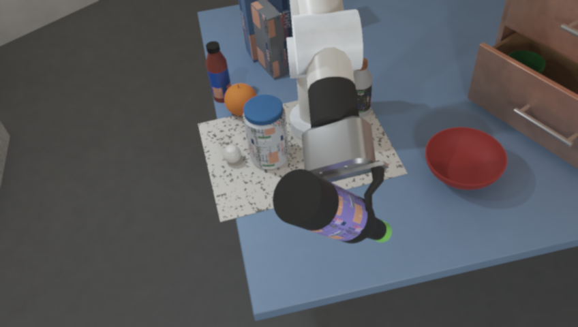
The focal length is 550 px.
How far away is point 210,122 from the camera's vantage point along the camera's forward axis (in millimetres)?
1292

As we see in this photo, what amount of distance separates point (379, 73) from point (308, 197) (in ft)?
2.813

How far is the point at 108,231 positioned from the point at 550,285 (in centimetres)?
160.9

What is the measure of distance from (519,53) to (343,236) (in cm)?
79.4

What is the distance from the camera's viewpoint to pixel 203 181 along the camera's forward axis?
2273 millimetres

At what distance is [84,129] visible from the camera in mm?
2534

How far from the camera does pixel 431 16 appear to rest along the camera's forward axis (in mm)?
1511

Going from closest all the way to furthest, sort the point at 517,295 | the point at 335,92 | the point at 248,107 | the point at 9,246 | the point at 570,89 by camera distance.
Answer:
1. the point at 335,92
2. the point at 248,107
3. the point at 570,89
4. the point at 517,295
5. the point at 9,246

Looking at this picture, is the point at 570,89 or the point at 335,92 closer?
the point at 335,92

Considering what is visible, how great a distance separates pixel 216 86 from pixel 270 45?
6.28 inches

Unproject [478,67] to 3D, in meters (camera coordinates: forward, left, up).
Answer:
(1.188, -0.408, 0.208)

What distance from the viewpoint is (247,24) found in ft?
4.436

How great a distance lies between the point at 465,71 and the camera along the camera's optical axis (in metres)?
1.350

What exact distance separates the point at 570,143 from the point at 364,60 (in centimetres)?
43.6

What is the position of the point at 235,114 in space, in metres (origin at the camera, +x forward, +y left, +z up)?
(1.281, 0.124, 0.113)

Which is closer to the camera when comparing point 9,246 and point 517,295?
point 517,295

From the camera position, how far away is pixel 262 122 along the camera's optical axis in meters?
1.075

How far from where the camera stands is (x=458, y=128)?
115.8cm

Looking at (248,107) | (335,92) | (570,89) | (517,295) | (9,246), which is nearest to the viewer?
(335,92)

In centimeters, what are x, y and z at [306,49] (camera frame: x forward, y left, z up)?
(72.5, -2.3, 15.0)

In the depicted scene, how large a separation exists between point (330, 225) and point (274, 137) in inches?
20.64

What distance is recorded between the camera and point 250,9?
1.317 m
